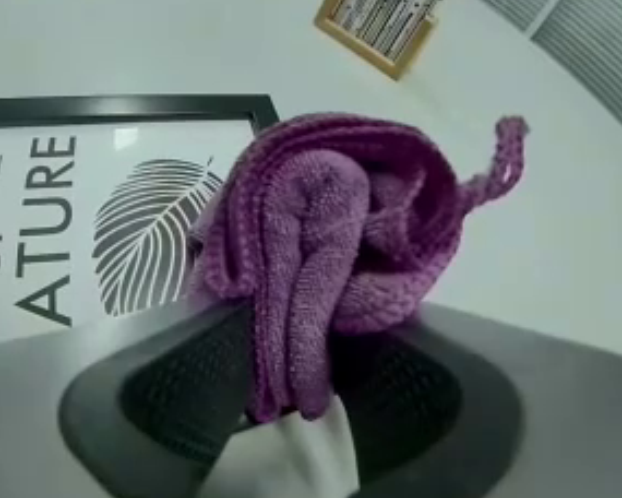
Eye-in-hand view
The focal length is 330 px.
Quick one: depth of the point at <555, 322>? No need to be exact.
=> 195 mm.
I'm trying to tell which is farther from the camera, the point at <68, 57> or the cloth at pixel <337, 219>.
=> The point at <68, 57>.
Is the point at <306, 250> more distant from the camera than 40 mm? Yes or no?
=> Yes.
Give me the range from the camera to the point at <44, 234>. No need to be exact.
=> 109 mm.
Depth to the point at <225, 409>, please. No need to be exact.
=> 101 mm.
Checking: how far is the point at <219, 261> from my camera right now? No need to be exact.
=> 101 mm.
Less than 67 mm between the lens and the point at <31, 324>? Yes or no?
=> No.
